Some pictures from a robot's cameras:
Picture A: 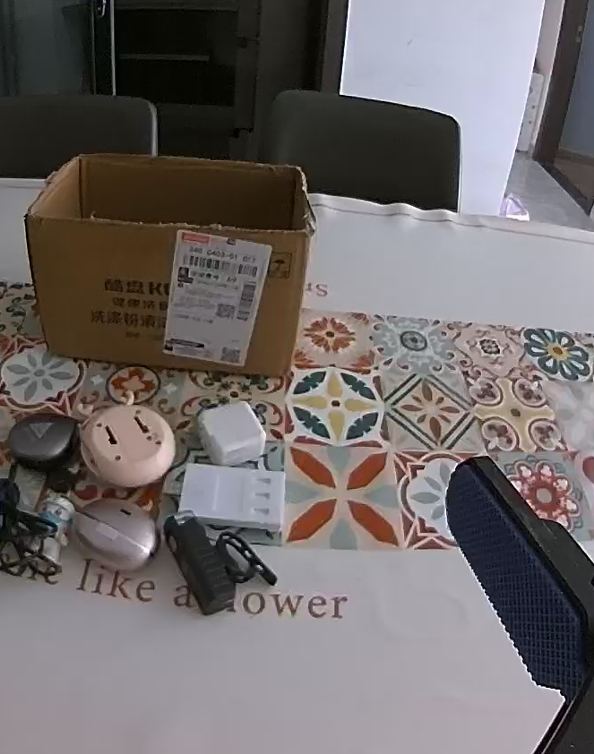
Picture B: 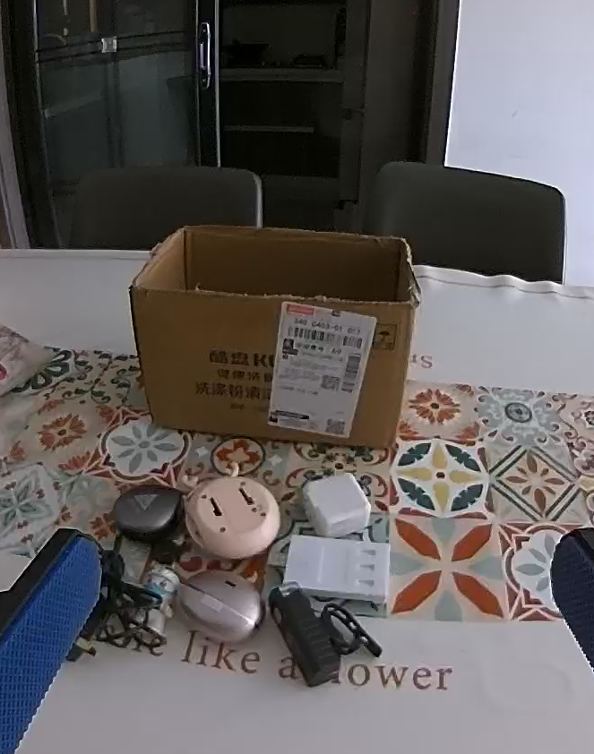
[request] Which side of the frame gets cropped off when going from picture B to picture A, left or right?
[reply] left
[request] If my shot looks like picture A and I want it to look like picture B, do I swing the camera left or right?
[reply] left
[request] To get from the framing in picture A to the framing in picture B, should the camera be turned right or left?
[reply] left
